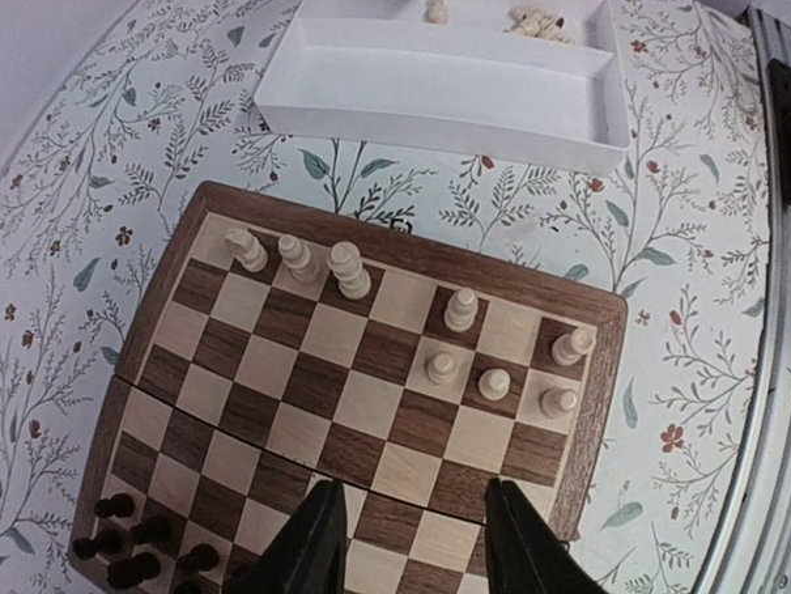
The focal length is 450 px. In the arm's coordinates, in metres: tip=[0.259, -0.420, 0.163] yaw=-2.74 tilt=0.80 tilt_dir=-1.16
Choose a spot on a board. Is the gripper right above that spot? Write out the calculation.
Board: pixel (259, 385)
Spot straight below the gripper: (419, 463)
Gap right in the image ≈ -0.088 m
Gap up in the image ≈ 0.038 m
Image right, in the arm's axes = (cos(yaw), sin(yaw)) = (cos(-2.74), sin(-2.74)) = (-0.920, -0.391)
Image up, in the arm's axes = (-sin(yaw), cos(yaw)) = (0.391, -0.920)
Move = gap right × image right + gap up × image up = -0.088 × (-0.920, -0.391) + 0.038 × (0.391, -0.920) = (0.096, -0.001) m
Target = tip + move = (0.259, -0.420) + (0.096, -0.001) = (0.355, -0.421) m
Length of the move = √(0.096² + (-0.001)²) = 0.096 m
Lined up (within 0.02 m)? 0.096 ≥ 0.02, so no
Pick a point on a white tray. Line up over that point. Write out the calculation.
White tray: pixel (358, 71)
Spot straight below the gripper: (419, 463)
Gap right in the image ≈ -0.049 m
Gap up in the image ≈ 0.285 m
Image right, in the arm's axes = (cos(yaw), sin(yaw)) = (cos(-2.74), sin(-2.74)) = (-0.920, -0.391)
Image up, in the arm's axes = (-sin(yaw), cos(yaw)) = (0.391, -0.920)
Move = gap right × image right + gap up × image up = -0.049 × (-0.920, -0.391) + 0.285 × (0.391, -0.920) = (0.157, -0.243) m
Target = tip + move = (0.259, -0.420) + (0.157, -0.243) = (0.416, -0.663) m
Length of the move = √(0.157² + (-0.243)²) = 0.289 m
Lined up already (within 0.02 m)? 0.289 ≥ 0.02, so no
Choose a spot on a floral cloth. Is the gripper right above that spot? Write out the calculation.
Floral cloth: pixel (154, 117)
Spot straight below the gripper: (419, 463)
Gap right in the image ≈ -0.234 m
Gap up in the image ≈ 0.261 m
Image right, in the arm's axes = (cos(yaw), sin(yaw)) = (cos(-2.74), sin(-2.74)) = (-0.920, -0.391)
Image up, in the arm's axes = (-sin(yaw), cos(yaw)) = (0.391, -0.920)
Move = gap right × image right + gap up × image up = -0.234 × (-0.920, -0.391) + 0.261 × (0.391, -0.920) = (0.317, -0.149) m
Target = tip + move = (0.259, -0.420) + (0.317, -0.149) = (0.576, -0.569) m
Length of the move = √(0.317² + (-0.149)²) = 0.350 m
Lined up (within 0.02 m)? 0.350 ≥ 0.02, so no
